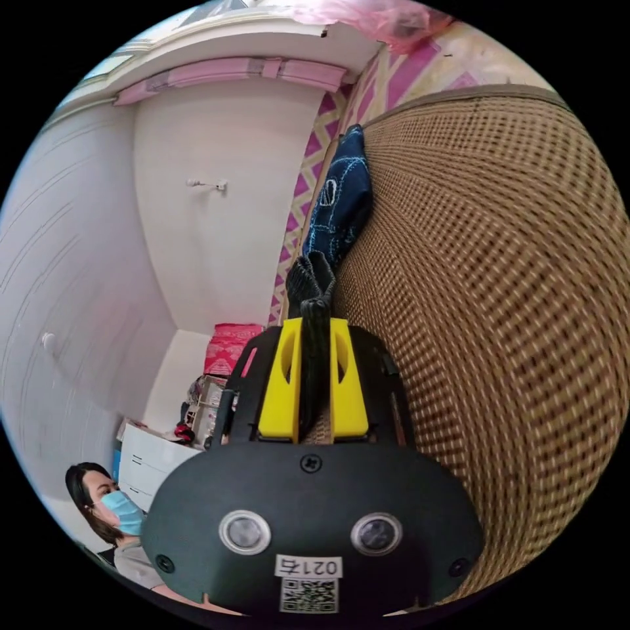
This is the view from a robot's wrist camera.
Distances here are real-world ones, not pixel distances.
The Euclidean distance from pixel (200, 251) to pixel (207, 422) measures 267 cm.
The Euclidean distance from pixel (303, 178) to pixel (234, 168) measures 68 cm.
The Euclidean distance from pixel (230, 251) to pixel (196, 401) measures 249 cm.
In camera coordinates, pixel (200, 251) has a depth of 204 cm.
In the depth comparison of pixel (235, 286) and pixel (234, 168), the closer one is pixel (234, 168).
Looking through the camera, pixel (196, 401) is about 261 cm away.
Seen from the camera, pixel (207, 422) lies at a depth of 254 cm.
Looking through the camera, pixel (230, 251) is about 208 cm away.
